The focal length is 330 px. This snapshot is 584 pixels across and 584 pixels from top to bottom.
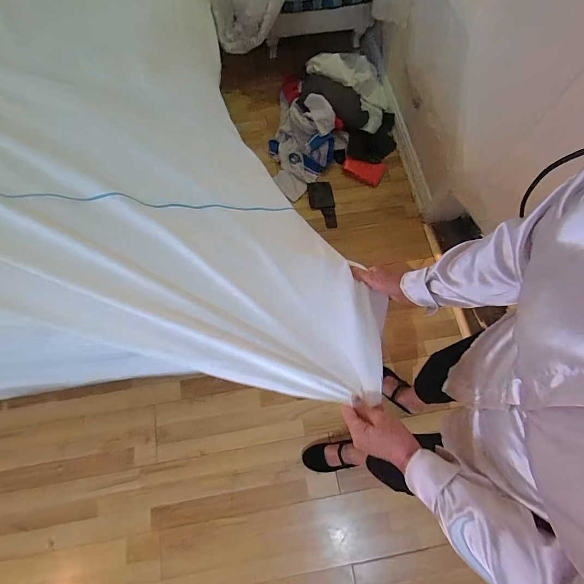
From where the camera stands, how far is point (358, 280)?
65.9 centimetres

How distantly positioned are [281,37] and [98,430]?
6.010ft

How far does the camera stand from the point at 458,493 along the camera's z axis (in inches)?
15.45

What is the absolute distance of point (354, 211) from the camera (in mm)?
1433

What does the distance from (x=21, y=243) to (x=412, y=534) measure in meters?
1.360

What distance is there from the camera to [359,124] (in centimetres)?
148.0

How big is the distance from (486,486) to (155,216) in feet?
2.548

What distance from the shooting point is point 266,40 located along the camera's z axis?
1.512 metres

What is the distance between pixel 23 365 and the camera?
0.725m

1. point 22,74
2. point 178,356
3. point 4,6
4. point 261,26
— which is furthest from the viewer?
point 261,26

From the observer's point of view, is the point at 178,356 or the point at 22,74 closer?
the point at 178,356

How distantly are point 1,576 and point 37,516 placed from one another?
0.523 ft

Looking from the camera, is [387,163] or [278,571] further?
[387,163]

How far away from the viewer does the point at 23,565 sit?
1.005 meters

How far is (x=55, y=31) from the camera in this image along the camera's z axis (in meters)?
1.171

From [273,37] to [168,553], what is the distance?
6.832 ft

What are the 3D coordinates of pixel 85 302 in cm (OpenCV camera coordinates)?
(-42.1, 2.1, 67.2)

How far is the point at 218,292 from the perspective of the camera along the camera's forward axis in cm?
69.9

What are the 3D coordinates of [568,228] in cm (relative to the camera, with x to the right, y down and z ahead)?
(20.3, -4.7, 24.2)

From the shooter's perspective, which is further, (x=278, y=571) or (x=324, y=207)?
(x=324, y=207)

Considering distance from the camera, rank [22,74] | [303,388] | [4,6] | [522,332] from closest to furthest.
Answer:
[522,332] → [303,388] → [22,74] → [4,6]

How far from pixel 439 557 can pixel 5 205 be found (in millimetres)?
1513

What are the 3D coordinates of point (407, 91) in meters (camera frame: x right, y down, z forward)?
(0.450, -0.778, 1.281)
